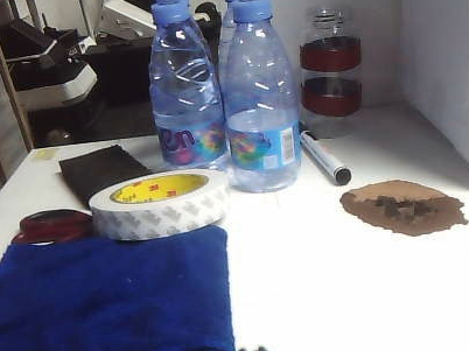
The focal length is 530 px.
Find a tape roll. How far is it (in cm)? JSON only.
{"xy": [165, 203], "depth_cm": 40.7}
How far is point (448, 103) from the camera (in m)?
0.51
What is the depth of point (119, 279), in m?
0.37
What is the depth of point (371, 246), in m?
0.40
